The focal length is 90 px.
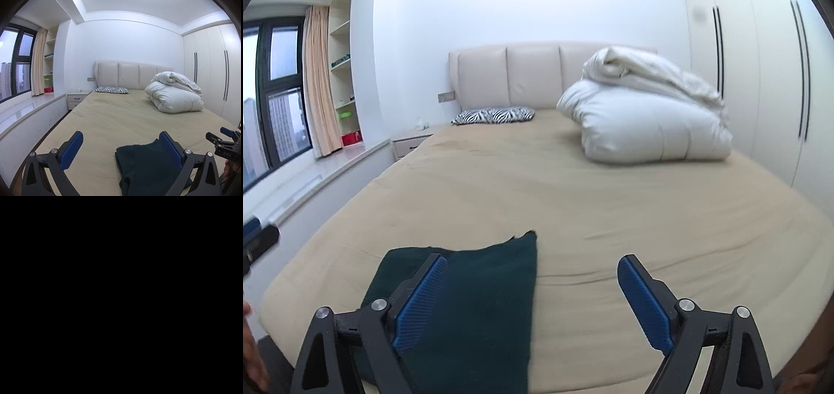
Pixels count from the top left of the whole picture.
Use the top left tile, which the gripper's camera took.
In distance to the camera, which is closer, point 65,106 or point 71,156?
point 71,156

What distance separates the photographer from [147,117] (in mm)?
704

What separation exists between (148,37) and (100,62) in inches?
52.27

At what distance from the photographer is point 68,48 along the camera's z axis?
1.535 meters

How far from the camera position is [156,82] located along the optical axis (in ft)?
3.236

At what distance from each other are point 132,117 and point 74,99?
5.031 ft

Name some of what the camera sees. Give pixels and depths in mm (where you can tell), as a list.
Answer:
- zebra-striped pillow (112, 89): 1625 mm
- dark green garment (144, 164): 282 mm
- window ledge (27, 108)
- nightstand (77, 98): 1777 mm
- beige bed sheet (120, 117): 680 mm
- folded white duvet (176, 93): 728 mm

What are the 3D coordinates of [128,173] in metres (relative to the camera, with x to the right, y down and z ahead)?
(0.025, 0.227, 0.241)

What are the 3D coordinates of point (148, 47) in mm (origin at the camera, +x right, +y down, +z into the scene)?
(665, -1352, 1821)

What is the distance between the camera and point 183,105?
0.715 m

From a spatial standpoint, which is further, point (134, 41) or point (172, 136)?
point (134, 41)

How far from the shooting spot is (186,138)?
0.411 metres

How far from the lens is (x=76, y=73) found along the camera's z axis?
1.913 meters

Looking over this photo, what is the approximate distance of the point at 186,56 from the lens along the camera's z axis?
1828 millimetres

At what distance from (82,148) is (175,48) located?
2.812 metres

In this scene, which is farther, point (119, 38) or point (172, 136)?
point (119, 38)

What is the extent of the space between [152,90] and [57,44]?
216.6 centimetres

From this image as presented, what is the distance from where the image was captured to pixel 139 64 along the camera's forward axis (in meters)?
1.825
